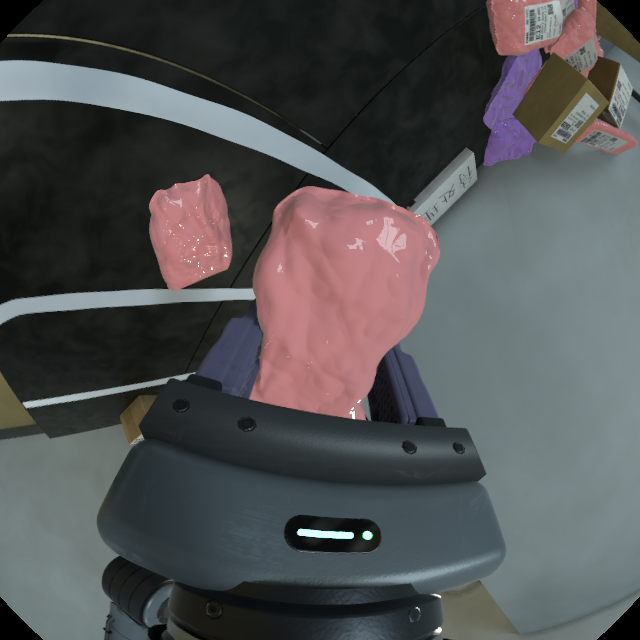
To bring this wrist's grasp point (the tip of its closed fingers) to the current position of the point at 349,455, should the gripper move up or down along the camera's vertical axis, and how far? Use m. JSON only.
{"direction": "down", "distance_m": 0.026}

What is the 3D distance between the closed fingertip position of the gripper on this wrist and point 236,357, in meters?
0.069

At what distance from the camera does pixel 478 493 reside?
0.047 metres

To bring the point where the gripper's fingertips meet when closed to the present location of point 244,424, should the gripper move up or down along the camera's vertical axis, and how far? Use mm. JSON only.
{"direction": "down", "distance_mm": 18}

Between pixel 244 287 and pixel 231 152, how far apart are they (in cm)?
23.5

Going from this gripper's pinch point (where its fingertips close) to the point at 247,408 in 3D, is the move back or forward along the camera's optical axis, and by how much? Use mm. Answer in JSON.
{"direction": "back", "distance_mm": 92}

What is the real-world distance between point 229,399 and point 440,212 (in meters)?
0.615

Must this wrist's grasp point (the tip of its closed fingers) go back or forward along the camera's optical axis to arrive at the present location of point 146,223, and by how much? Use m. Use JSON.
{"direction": "forward", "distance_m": 0.056}

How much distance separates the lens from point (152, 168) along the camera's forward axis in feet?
0.549

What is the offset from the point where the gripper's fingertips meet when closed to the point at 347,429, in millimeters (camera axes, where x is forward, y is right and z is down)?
(-91, 7, 22)

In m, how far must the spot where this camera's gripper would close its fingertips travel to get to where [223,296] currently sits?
0.289

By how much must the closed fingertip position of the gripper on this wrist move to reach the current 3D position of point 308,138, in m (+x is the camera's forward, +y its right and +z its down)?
(0.081, -0.013, -0.209)

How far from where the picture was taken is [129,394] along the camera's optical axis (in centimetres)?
44.7

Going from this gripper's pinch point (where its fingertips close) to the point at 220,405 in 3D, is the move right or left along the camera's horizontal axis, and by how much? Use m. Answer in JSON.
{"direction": "left", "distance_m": 0.026}

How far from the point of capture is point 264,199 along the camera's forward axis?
28.1 cm

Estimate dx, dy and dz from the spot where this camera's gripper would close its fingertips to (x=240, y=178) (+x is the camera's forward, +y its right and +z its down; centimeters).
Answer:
(8.3, -8.6, -15.9)

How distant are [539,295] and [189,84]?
679mm

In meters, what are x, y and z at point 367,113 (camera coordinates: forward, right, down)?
(0.234, 0.058, -0.250)

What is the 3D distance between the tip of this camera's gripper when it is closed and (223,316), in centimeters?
33.6

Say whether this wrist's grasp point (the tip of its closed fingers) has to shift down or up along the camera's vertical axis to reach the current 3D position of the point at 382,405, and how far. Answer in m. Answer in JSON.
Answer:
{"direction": "down", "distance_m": 0.033}
